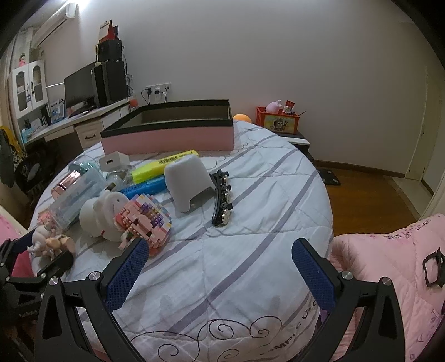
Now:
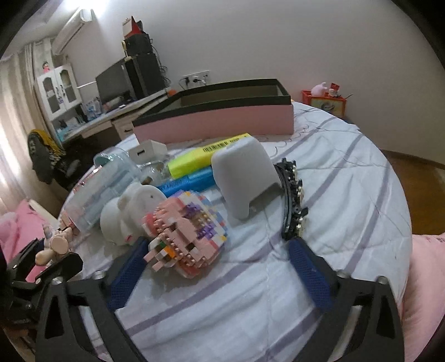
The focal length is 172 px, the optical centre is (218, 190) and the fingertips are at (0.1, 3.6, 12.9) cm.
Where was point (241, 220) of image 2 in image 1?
[184, 213]
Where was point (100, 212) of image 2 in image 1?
[78, 213]
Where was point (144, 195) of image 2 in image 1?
[113, 199]
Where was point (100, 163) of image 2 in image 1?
[74, 169]
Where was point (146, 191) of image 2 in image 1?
[114, 196]
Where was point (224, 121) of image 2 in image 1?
[177, 139]
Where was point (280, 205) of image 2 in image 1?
[213, 203]
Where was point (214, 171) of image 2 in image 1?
[166, 179]
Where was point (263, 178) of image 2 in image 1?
[200, 184]
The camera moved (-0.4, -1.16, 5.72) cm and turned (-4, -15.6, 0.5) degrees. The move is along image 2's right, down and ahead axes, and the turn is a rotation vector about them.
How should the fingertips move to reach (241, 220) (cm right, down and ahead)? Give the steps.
Match in image 1: (184, 213)
Lens distortion: small
Without the rotation = (184, 213) rotated by (4, 15.6, -0.5) degrees = (232, 201)
Disparity in y = 201 - 220 = -19 px
Pixels from centre = 201 - 190 = 11 px
Depth = (focal length × move down - pixels from centre × move ahead) / disparity = (172 × (-1.16) - 11 × 5.72) / (-19) = (-199.52 - 62.92) / (-19) = -262.44 / (-19) = 13.8 cm
Right of the camera = (x - centre x) × depth / focal length = (241 - 218) × 13.8 / 172 = 1.8 cm
Down from the camera = (y - centre y) × depth / focal length = (220 - 190) × 13.8 / 172 = 2.4 cm
Offset = (right, down, depth) - fingertips = (1.8, 2.4, 13.8) - (0.1, 3.6, 12.9) = (1.7, -1.2, 0.9) cm
If I closed now, would that point be between the fingertips? maybe
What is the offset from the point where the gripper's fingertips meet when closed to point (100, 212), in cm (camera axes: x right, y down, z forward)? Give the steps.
Match in image 1: (78, 213)
Lens distortion: too large to triangulate
Estimated depth ≈ 13.0 cm
Right of the camera ≈ -10.9 cm
Down from the camera ≈ 2.0 cm
Offset = (right, down, depth) - fingertips = (-10.9, 2.0, 13.0) - (0.1, 3.6, 12.9) = (-11.0, -1.6, 0.1) cm
If I closed now, would that point be between the fingertips? no
